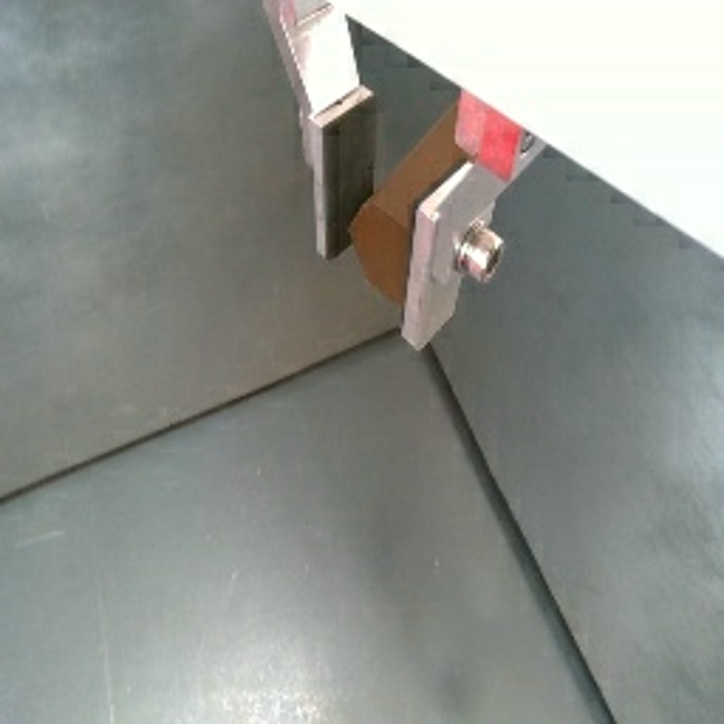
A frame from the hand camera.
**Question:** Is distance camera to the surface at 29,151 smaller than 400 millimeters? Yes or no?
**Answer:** yes

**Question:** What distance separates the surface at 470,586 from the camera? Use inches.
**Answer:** around 10.8 inches

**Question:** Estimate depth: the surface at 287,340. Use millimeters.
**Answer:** around 319 millimeters

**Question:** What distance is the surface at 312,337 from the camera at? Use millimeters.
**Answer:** around 324 millimeters

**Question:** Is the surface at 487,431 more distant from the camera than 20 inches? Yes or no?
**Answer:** no

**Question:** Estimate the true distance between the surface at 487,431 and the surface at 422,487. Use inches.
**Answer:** around 2.1 inches

